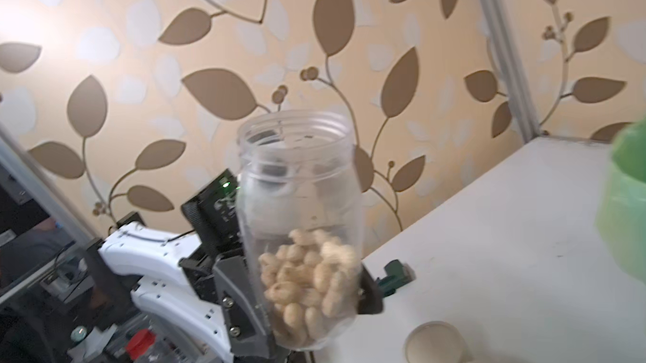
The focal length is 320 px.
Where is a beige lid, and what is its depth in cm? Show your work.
Location: (433, 346)
Edge pixels: (404, 349), (463, 349)
Size in pixels = 463 - 404 = 59 px
Physical size: about 7.3 cm
Distance = focal length * physical size / size in pixels = 320 * 7.3 / 59 = 39.6 cm
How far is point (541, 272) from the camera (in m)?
0.491
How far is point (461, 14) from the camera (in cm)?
73.6
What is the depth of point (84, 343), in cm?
134.5
